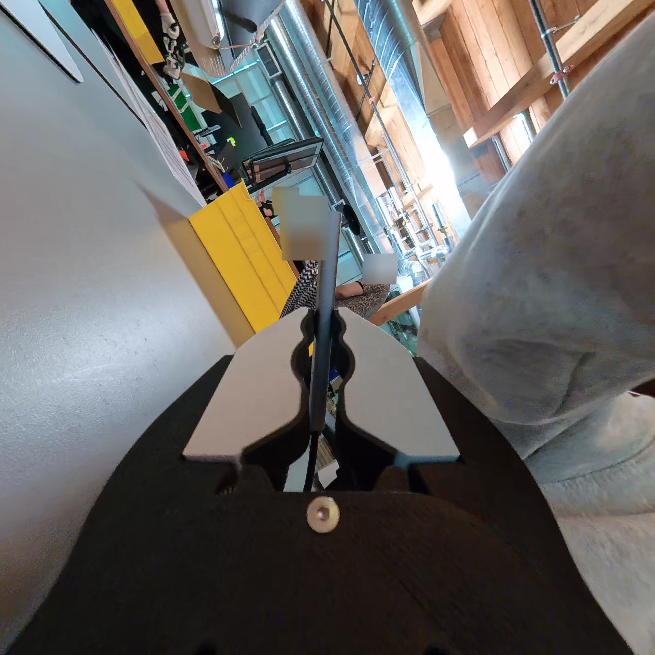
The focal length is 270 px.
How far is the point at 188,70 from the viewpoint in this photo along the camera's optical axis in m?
4.976

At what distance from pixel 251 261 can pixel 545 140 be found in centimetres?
39.6

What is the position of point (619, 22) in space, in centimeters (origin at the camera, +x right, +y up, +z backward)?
(170.1, 177.7, -160.0)

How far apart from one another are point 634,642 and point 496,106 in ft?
10.655

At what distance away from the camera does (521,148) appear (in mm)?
2692

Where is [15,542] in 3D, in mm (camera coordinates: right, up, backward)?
(-75, -51, -66)

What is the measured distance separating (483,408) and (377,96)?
542.6 cm

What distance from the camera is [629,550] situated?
6.73 inches

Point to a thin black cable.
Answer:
[311,461]

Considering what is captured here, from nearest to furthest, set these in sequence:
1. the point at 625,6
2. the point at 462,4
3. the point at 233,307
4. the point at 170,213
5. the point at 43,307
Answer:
the point at 43,307 → the point at 170,213 → the point at 233,307 → the point at 625,6 → the point at 462,4

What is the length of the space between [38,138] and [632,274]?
0.926 feet

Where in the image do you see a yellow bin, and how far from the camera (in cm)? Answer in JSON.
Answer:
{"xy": [244, 255], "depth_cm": 43.0}

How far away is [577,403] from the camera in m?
0.118

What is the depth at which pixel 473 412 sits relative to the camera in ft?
0.240

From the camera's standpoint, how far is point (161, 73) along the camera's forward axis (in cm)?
214.2

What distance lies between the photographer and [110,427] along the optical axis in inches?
4.18

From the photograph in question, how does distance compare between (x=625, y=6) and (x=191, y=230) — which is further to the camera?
(x=625, y=6)

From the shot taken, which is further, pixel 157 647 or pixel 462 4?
pixel 462 4

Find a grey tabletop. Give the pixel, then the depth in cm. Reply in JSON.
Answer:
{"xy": [70, 283], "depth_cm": 12.5}

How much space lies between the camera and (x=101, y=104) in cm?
31.2

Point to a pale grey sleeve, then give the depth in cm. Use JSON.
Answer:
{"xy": [549, 301], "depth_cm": 9.5}
